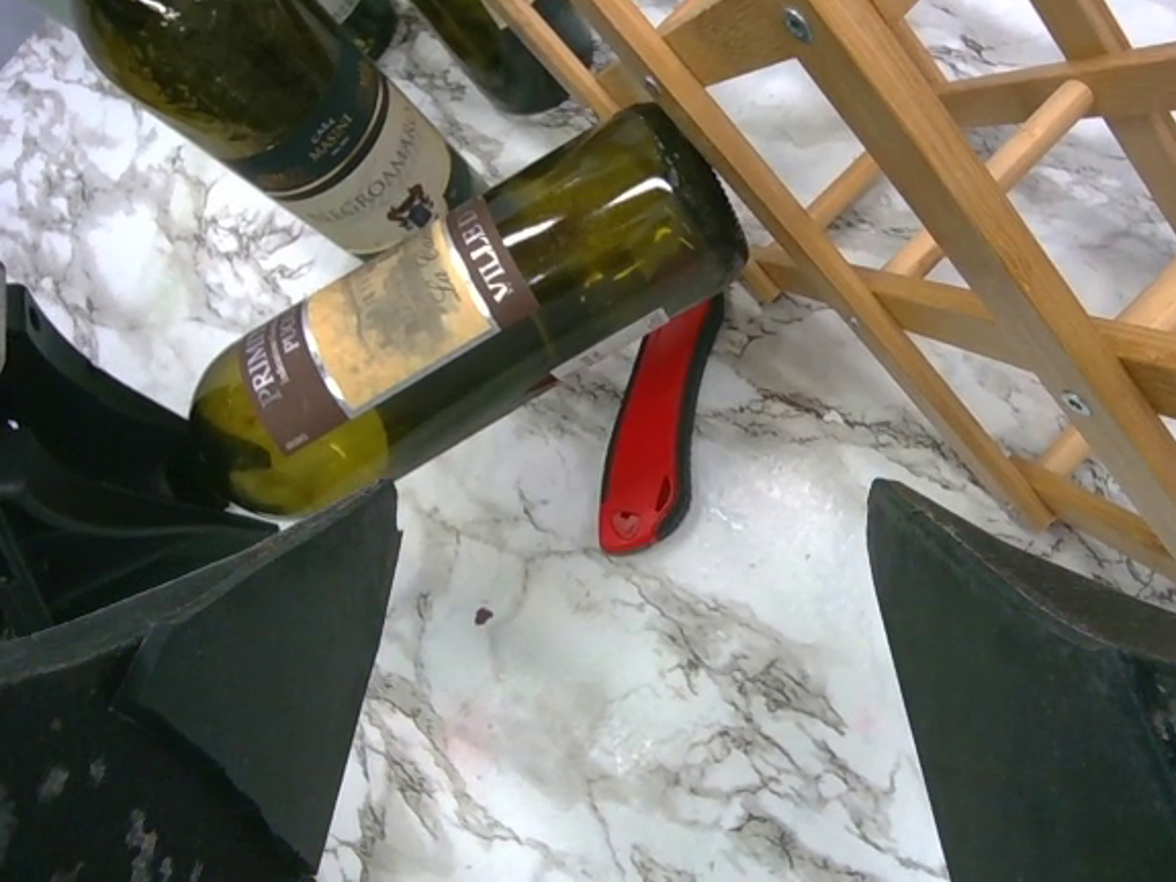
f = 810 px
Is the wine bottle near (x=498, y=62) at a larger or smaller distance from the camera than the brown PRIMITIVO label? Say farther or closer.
Farther.
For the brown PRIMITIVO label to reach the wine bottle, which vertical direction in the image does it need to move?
Up.
